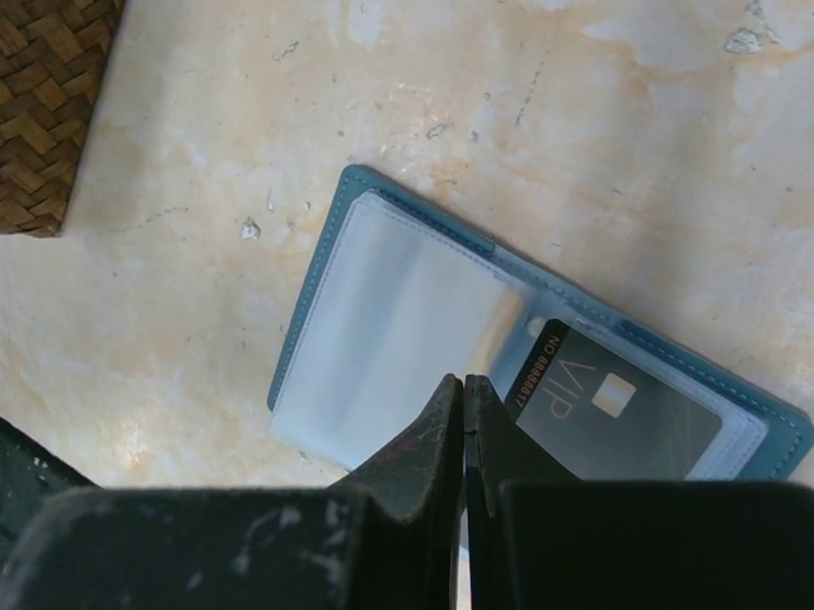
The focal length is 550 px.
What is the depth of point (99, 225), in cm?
23.7
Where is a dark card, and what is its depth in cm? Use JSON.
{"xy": [622, 428], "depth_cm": 15.5}
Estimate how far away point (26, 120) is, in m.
0.20
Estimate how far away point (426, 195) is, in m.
0.17
